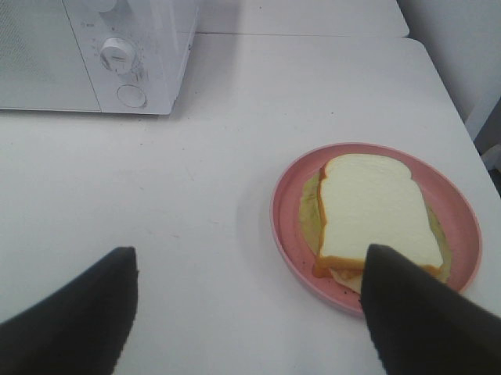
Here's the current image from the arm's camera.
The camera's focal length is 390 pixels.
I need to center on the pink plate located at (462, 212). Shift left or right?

right

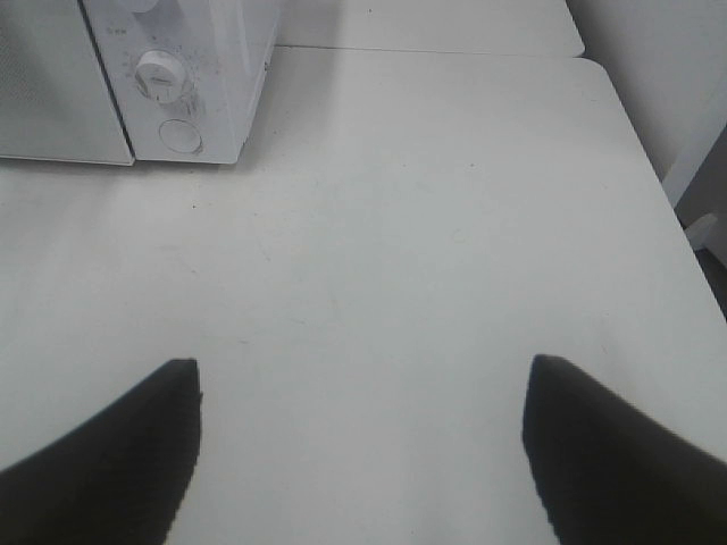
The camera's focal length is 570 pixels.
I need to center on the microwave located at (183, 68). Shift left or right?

left

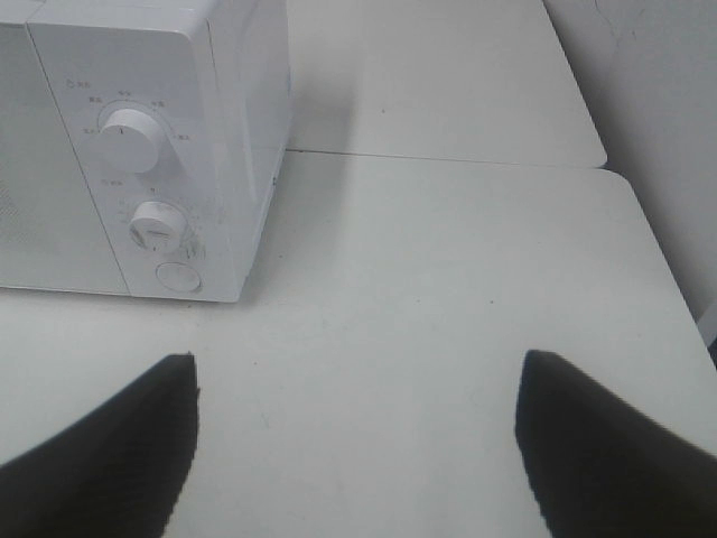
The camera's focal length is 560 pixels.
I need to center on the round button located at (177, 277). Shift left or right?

left

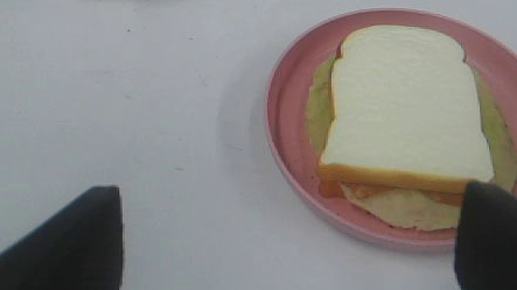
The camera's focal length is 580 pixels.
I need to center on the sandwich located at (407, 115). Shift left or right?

right

